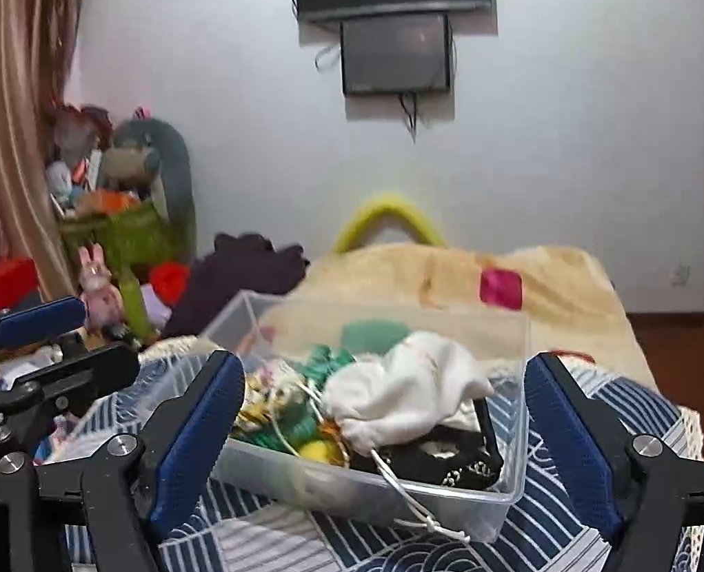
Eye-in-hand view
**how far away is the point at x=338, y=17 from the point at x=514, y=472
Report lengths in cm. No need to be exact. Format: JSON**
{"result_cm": 159}

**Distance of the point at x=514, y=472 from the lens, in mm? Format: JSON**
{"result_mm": 202}

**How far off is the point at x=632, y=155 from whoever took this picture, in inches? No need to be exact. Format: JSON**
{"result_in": 52}

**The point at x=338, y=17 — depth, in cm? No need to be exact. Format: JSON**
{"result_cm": 135}

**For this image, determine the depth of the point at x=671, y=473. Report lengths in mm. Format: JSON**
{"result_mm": 64}

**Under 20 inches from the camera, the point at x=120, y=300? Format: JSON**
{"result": false}

